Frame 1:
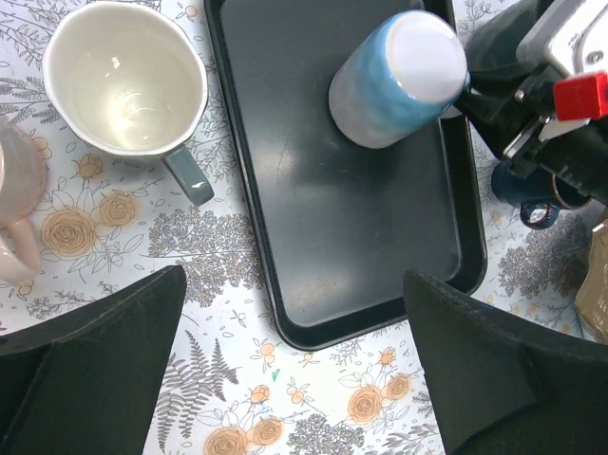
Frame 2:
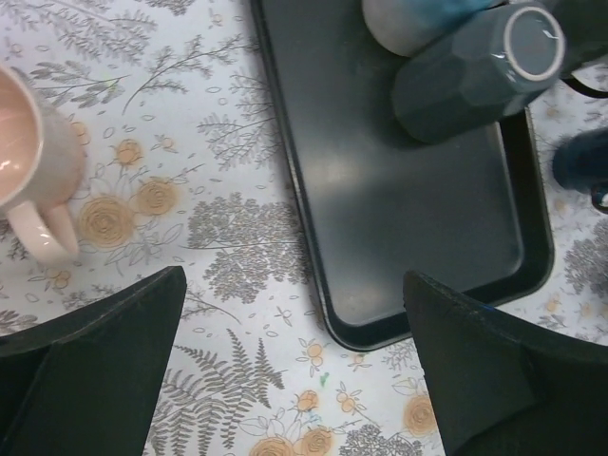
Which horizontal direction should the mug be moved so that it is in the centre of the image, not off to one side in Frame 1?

right

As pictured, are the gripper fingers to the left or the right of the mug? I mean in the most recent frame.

right

